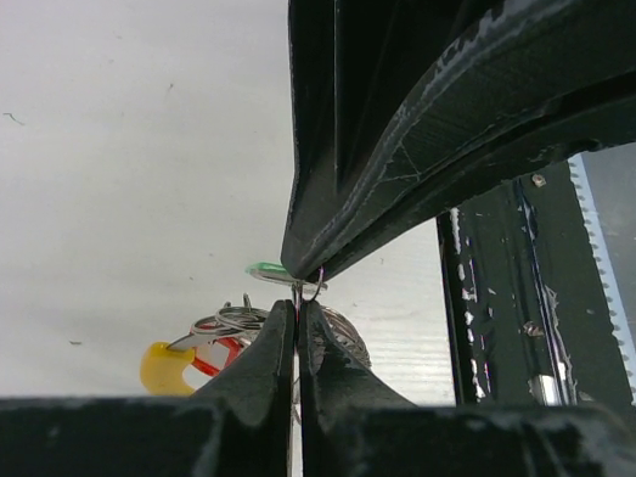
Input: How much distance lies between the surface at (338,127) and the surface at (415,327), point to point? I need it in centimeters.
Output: 23.3 centimeters
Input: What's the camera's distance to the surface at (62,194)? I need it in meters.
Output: 0.305 meters
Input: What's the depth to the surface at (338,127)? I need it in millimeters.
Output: 107 millimeters
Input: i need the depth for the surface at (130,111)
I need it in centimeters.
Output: 34.3 centimeters
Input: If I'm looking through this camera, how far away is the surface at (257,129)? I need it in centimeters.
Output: 35.9 centimeters
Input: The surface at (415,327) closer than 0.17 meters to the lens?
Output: no
